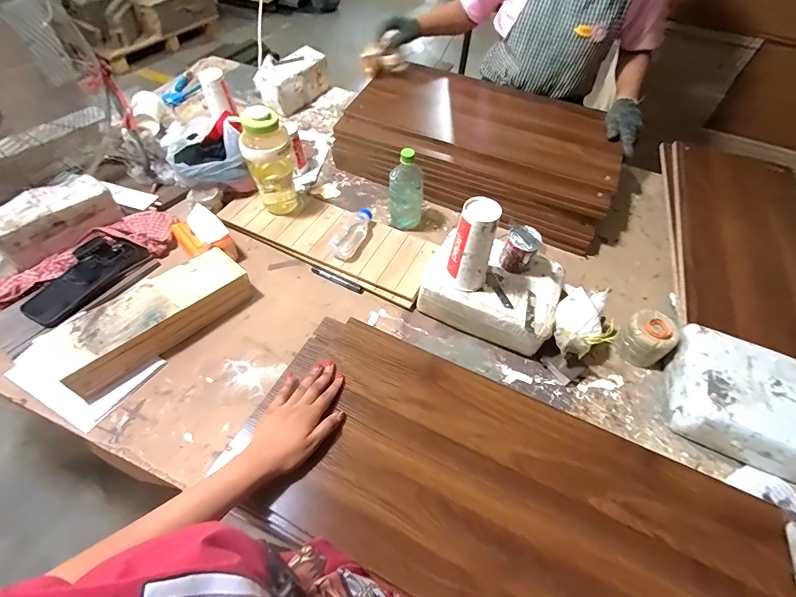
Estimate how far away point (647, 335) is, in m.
0.721
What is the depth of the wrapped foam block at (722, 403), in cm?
68.8
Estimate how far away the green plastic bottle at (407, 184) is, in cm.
91.9
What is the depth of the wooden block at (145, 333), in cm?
71.9
